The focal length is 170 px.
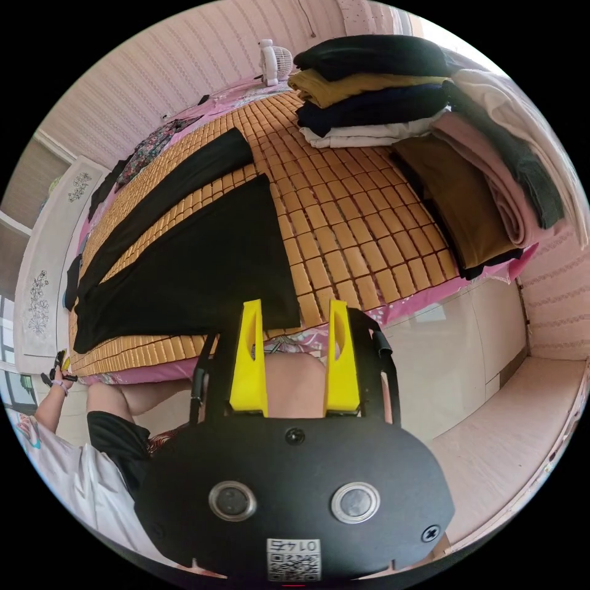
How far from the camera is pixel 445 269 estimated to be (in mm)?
165

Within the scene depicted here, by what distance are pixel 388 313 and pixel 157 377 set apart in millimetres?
413

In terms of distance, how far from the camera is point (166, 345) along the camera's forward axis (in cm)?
22.6

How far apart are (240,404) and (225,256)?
8.18 inches

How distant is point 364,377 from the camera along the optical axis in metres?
0.07

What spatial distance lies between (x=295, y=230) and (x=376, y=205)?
0.379 ft

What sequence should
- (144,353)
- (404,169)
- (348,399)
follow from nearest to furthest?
(348,399)
(404,169)
(144,353)

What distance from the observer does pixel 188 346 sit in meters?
0.22

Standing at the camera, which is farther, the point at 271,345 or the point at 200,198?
the point at 200,198

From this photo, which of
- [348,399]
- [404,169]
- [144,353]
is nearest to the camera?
[348,399]

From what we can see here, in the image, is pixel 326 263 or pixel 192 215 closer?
pixel 326 263

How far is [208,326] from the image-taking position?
0.707 ft

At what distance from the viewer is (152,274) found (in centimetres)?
25.1

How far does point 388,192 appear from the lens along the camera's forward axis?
0.641ft

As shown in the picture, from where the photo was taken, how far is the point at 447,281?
0.17 meters

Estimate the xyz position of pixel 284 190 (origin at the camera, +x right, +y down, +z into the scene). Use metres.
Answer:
(-0.017, -0.165, 0.228)

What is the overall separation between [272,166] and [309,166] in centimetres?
6.5

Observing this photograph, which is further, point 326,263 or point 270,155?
point 270,155

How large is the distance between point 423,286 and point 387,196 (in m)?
0.13

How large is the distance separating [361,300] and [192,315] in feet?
0.73

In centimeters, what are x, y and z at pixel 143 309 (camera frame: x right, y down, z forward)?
(-28.1, 1.7, 24.2)

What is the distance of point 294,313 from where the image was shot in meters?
0.19

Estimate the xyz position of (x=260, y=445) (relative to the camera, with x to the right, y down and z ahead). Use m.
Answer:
(-0.011, 0.043, 0.040)
